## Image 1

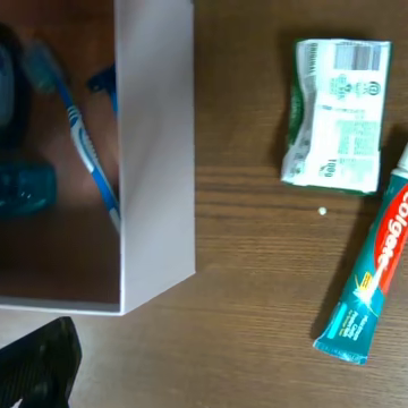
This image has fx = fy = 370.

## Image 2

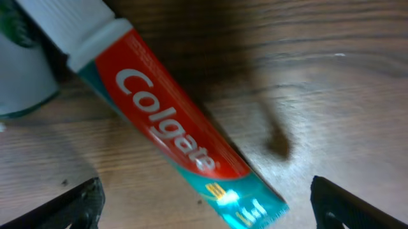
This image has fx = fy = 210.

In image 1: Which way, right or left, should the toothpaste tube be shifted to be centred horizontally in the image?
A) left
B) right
A
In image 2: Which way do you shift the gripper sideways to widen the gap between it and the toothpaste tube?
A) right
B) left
A
